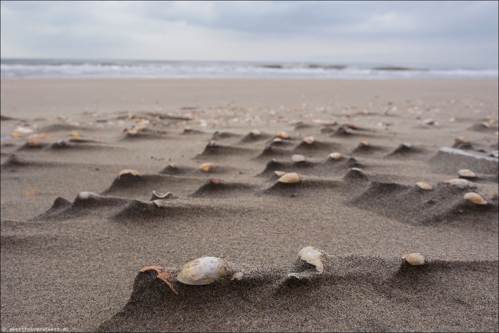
**Question:** What's the depth to the seashell at column 202, row 271?
**Answer:** Around 34.9 centimeters.

**Question:** Please tell me the depth of the surface at column 349, row 271 as seen from the camera.
**Answer:** Its depth is about 38.8 centimeters.

**Question:** How far is the surface at column 44, row 259 from where the picture was taken?
**Answer:** 44.4 centimeters, roughly.

**Question:** What's the z-distance of the surface at column 73, row 266 from the camera?
**Answer:** 42.8 centimeters from the camera.

**Question:** what is distance of the surface at column 33, row 250 to the camera
**Answer:** It's 46.1 centimeters away.

